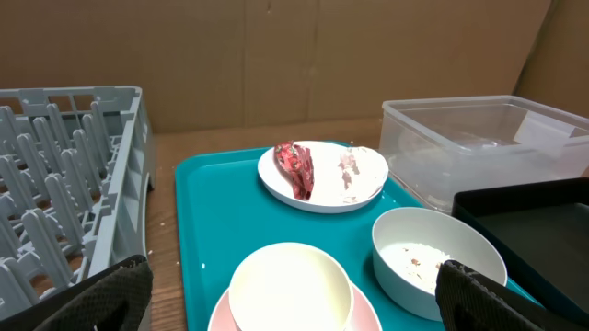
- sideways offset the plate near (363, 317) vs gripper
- right 0.051 m
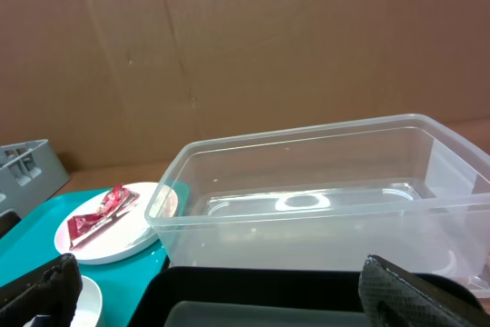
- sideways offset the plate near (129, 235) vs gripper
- left 0.133 m
